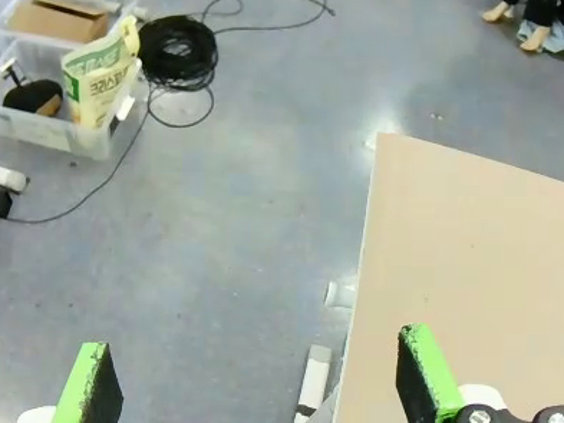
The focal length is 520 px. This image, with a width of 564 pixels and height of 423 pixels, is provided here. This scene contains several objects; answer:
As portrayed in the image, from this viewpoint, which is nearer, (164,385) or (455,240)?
(455,240)

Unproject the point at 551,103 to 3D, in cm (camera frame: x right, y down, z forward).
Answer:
(126.3, -49.8, 217.6)

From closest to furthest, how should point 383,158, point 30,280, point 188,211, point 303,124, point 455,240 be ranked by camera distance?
point 455,240, point 383,158, point 30,280, point 188,211, point 303,124

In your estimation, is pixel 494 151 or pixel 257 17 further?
pixel 257 17

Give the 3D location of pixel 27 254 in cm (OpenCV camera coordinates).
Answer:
(-79.2, 13.7, 149.1)

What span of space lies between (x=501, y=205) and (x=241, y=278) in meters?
1.013

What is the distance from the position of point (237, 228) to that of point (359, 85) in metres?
0.838

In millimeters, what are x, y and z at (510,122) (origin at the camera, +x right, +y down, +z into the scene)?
(974, -376, 2054)

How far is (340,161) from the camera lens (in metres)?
1.821

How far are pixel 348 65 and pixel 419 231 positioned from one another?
1.655 metres

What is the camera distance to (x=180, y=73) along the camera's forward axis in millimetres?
1926

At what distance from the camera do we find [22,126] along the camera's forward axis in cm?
166.3

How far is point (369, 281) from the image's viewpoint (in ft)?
1.793

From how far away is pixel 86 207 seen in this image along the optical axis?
1609mm

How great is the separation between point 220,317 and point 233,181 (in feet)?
1.588

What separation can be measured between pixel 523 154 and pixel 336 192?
850 millimetres

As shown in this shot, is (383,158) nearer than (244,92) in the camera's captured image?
Yes

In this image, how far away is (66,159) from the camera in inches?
66.91

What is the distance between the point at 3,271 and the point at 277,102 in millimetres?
1151

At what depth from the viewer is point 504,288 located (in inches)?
22.02

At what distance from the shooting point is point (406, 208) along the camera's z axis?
60.3 centimetres

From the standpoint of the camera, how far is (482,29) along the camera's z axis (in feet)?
7.941

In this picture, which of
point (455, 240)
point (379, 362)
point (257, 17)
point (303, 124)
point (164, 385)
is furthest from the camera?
point (257, 17)
